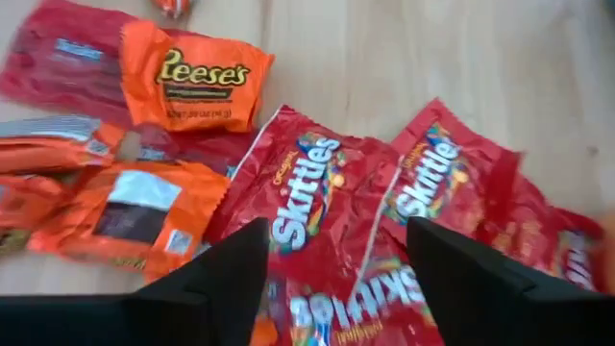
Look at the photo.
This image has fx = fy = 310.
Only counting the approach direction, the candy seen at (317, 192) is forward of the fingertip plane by 3 cm.
